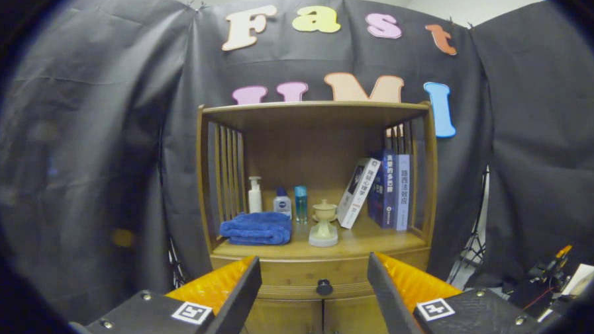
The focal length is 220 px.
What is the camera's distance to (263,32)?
853 millimetres

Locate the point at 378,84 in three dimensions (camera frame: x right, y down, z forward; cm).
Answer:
(34.3, -41.7, 83.0)

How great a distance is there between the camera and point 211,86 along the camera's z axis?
33.94 inches

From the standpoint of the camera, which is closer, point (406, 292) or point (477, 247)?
point (406, 292)

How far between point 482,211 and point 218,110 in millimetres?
1368

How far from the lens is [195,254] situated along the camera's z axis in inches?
32.71

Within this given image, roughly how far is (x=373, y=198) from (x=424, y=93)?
2.043ft

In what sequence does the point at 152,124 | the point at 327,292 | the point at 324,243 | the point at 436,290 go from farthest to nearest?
the point at 152,124 > the point at 324,243 > the point at 327,292 > the point at 436,290

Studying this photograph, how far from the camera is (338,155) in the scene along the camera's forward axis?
812mm

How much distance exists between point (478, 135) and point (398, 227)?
2.568 ft

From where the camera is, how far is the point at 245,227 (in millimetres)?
527

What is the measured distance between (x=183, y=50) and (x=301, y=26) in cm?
60.1

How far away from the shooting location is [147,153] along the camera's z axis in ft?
2.43

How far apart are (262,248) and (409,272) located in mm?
464

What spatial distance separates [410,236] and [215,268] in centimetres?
52.0

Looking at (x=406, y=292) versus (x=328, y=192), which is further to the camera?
(x=328, y=192)

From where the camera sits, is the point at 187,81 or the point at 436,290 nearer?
the point at 436,290

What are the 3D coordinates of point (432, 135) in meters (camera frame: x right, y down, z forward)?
(0.316, -0.090, 0.435)

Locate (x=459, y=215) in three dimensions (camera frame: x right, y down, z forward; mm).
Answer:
(833, 280, 861)

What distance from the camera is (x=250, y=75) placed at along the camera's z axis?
0.86m

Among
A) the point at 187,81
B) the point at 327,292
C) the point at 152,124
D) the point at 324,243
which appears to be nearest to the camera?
the point at 327,292

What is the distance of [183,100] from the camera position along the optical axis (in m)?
0.84

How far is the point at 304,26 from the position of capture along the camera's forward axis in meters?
0.85
